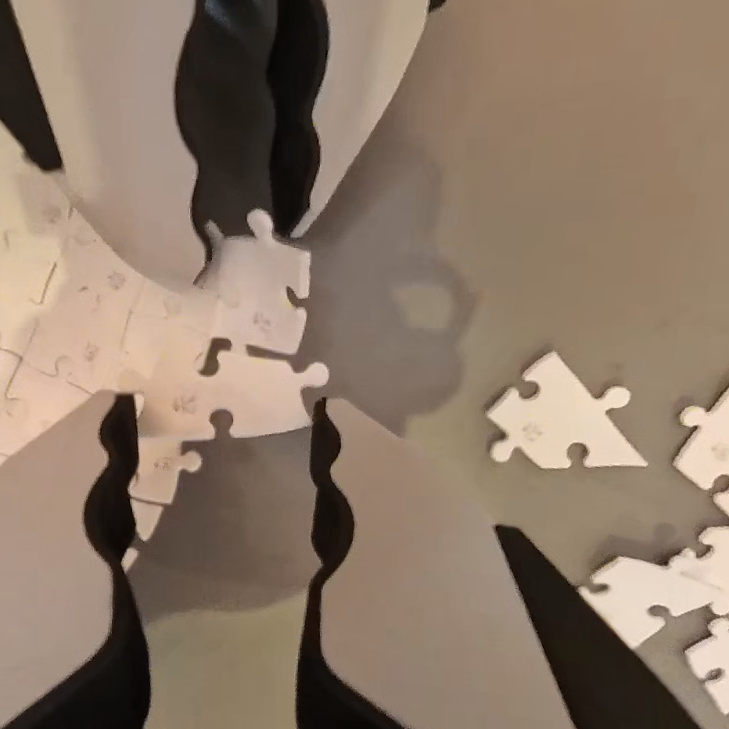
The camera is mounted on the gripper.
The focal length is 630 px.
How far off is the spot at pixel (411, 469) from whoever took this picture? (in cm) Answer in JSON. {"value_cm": 10.6}
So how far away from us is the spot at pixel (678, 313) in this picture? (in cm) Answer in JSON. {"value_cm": 18.4}
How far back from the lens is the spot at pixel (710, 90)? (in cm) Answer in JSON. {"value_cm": 17.3}
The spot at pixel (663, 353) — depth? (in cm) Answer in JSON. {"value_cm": 18.6}
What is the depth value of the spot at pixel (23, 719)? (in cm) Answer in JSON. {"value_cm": 5.4}
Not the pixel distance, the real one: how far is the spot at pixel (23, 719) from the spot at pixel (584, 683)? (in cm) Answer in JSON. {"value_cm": 6.1}
